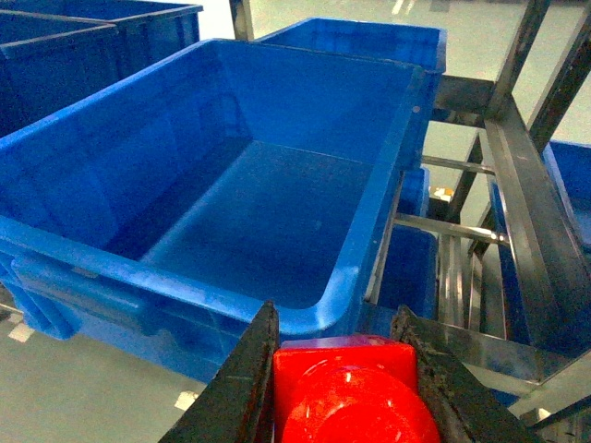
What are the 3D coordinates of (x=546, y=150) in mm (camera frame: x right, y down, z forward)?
(633, -204, 947)

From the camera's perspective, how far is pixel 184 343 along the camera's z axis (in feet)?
0.81

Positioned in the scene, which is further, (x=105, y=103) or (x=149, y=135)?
(x=149, y=135)

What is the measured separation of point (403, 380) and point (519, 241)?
538 mm

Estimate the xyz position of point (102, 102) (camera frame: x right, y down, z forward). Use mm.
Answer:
(-210, -134, 388)

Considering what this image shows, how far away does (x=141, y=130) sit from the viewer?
456 mm

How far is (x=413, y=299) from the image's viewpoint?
0.79 m

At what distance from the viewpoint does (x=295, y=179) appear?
56.8 cm

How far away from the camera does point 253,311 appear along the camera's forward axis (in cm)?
19.0

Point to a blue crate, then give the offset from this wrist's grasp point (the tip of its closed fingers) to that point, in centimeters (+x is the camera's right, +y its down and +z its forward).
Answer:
(268,212), offset (-5.4, -4.6, 40.9)

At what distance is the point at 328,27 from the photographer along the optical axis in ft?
2.91

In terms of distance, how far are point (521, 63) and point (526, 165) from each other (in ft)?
0.91

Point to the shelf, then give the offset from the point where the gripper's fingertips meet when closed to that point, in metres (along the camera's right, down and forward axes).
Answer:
(517, 202), offset (0.345, -0.067, 0.500)

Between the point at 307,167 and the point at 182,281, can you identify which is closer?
the point at 182,281

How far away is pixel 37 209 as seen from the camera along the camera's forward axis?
34.7cm

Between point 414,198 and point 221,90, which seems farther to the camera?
point 414,198

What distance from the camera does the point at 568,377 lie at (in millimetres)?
316

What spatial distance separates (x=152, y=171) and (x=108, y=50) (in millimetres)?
380

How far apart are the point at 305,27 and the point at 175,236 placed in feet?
2.07

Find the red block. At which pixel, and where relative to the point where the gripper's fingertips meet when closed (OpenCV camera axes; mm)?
[346,392], offset (-1, 7, -34)
